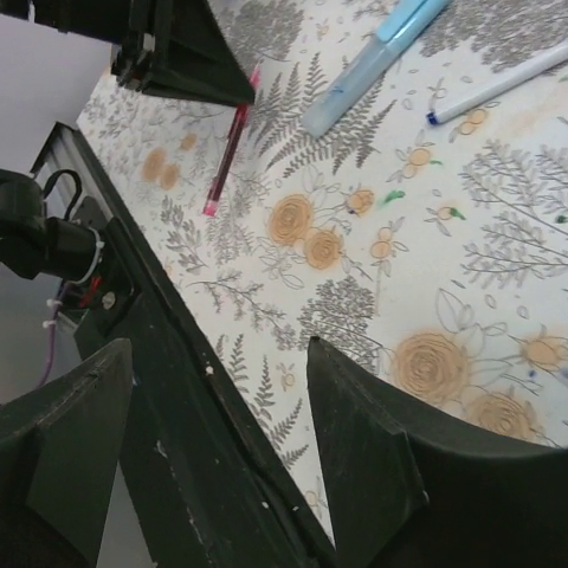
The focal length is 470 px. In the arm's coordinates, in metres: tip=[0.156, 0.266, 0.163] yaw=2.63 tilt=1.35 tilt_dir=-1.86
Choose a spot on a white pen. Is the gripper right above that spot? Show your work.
White pen: at (550, 58)
Spot straight below the gripper: (415, 402)
Offset right in the image ≈ 0.102 m
Offset up in the image ≈ 0.162 m
Image right, in the arm's axes = (cos(yaw), sin(yaw)) = (cos(2.63), sin(2.63)) = (-0.872, 0.490)
Image up, in the arm's axes = (-sin(yaw), cos(yaw)) = (-0.490, -0.872)
Move = offset right × image right + offset up × image up = 0.102 × (-0.872, 0.490) + 0.162 × (-0.490, -0.872) = (-0.168, -0.091) m
Target = tip + move = (0.156, 0.266) + (-0.168, -0.091) = (-0.012, 0.175) m
Distance to move = √((-0.168)² + (-0.091)²) = 0.191 m
Lined up (within 0.02 m)? 0.191 ≥ 0.02, so no
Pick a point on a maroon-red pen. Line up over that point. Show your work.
Maroon-red pen: at (240, 115)
Spot straight below the gripper: (415, 402)
Offset right in the image ≈ -0.084 m
Offset up in the image ≈ 0.220 m
Image right, in the arm's axes = (cos(yaw), sin(yaw)) = (cos(2.63), sin(2.63)) = (-0.872, 0.490)
Image up, in the arm's axes = (-sin(yaw), cos(yaw)) = (-0.490, -0.872)
Move = offset right × image right + offset up × image up = -0.084 × (-0.872, 0.490) + 0.220 × (-0.490, -0.872) = (-0.035, -0.233) m
Target = tip + move = (0.156, 0.266) + (-0.035, -0.233) = (0.121, 0.033) m
Distance to move = √((-0.035)² + (-0.233)²) = 0.236 m
Lined up already (within 0.02 m)? 0.236 ≥ 0.02, so no
